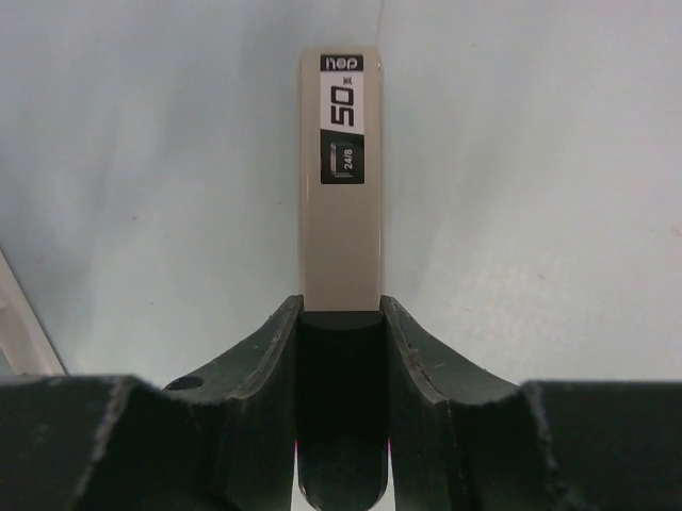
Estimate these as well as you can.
For the surface at (19, 137) and the stapler at (341, 213), whose distance to the camera is larger?
The surface at (19, 137).
Is the surface at (23, 471) farther from the camera than the surface at (90, 319), or is it the other way around?
The surface at (90, 319).
I'd like the distance from the camera to the surface at (585, 459).
0.029 metres.
Give the depth of the surface at (309, 462) relative to the camera.
0.128 metres.
